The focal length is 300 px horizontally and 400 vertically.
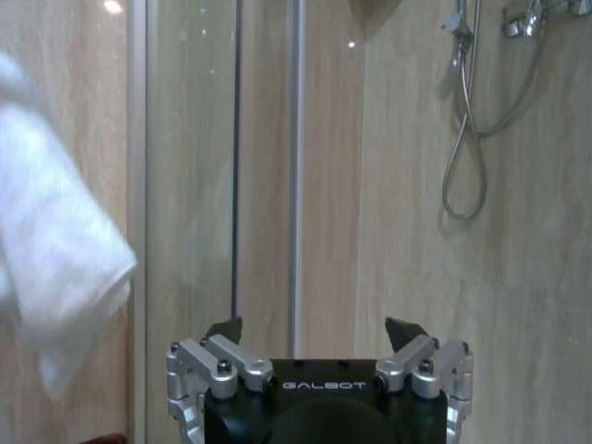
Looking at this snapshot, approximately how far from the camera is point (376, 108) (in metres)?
1.135

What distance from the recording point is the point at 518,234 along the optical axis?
0.830m

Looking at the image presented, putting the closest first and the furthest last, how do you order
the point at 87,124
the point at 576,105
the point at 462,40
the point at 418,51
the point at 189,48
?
the point at 87,124
the point at 189,48
the point at 576,105
the point at 462,40
the point at 418,51

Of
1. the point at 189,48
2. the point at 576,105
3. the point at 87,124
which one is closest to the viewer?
the point at 87,124

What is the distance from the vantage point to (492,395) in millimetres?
865

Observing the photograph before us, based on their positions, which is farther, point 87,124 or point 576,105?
point 576,105

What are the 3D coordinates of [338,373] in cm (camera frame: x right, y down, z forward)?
(1.8, 5.1, 14.0)

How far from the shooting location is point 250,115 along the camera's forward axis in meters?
0.833

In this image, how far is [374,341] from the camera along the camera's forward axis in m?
1.121

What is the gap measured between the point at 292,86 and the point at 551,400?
903 mm

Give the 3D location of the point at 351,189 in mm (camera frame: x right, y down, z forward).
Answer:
(195, -112, 1149)

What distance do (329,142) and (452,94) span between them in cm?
40.6

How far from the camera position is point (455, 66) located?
945 mm

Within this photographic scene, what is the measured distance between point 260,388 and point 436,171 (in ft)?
3.239

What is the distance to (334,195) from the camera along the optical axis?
3.593 ft

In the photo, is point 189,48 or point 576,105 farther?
point 576,105

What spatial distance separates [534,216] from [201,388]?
950 mm

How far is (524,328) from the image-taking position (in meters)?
0.816

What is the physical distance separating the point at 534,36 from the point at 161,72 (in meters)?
0.951

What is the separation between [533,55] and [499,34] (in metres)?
0.103

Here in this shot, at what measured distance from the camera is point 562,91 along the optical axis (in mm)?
771

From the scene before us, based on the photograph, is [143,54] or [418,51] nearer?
[143,54]

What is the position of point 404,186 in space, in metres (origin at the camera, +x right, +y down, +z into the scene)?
(0.367, -0.110, 1.054)
